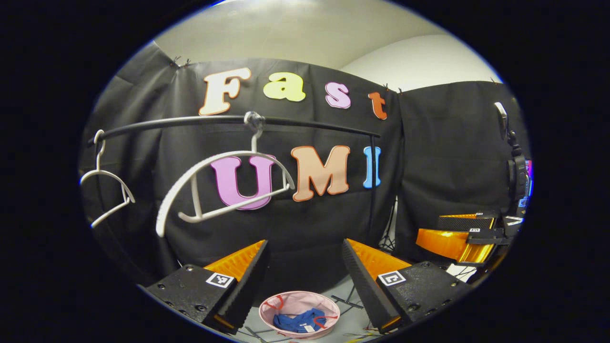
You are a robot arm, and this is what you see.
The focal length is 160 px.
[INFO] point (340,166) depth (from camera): 75.7 centimeters
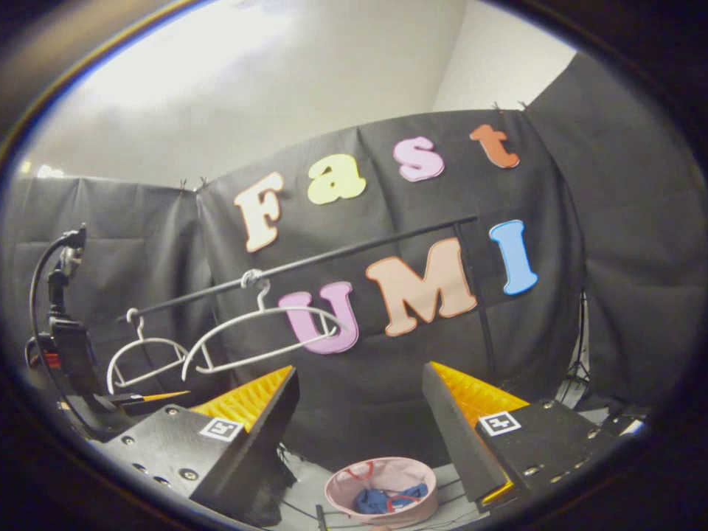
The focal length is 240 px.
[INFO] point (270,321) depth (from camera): 87.0 centimeters
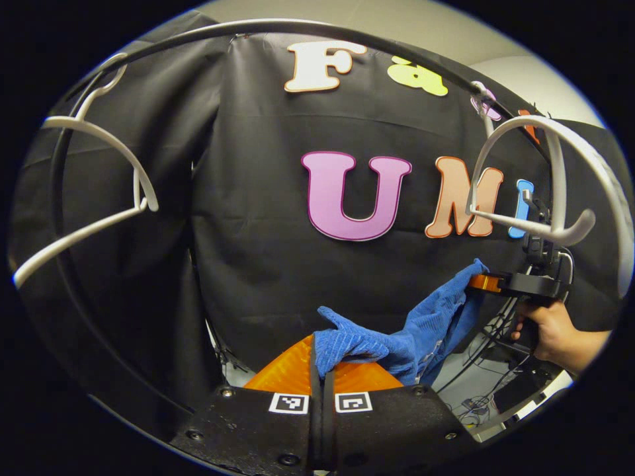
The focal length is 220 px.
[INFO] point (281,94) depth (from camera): 49.0 centimeters
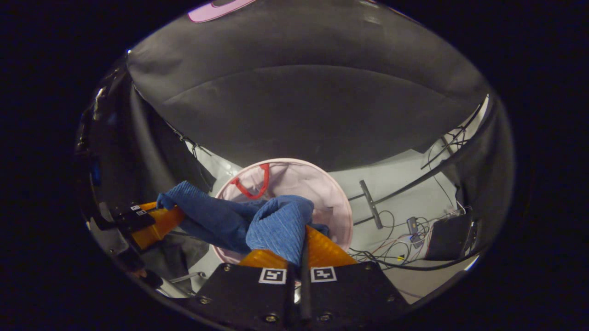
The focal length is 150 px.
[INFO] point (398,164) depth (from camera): 79.6 centimeters
